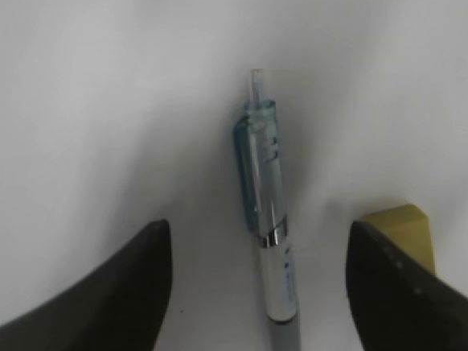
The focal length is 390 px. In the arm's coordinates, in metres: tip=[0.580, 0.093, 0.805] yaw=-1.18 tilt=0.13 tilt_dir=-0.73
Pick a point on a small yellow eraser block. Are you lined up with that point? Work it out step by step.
Small yellow eraser block: at (404, 225)
Going straight down, the gripper lands at: (250, 217)
Gap right in the image ≈ 0.055 m
Gap up in the image ≈ -0.003 m
Image right, in the arm's axes = (cos(yaw), sin(yaw)) = (cos(-1.18), sin(-1.18)) = (0.381, -0.925)
Image up, in the arm's axes = (-sin(yaw), cos(yaw)) = (0.925, 0.381)
Move = gap right · image right + gap up · image up = 0.055 · (0.381, -0.925) + (-0.003) · (0.925, 0.381) = (0.018, -0.052) m
New position = tip + move = (0.580, 0.093) + (0.018, -0.052) = (0.598, 0.041) m
Length of the move = √(0.018² + (-0.052)²) = 0.055 m
Lined up (within 0.02 m)? 0.055 ≥ 0.02, so no
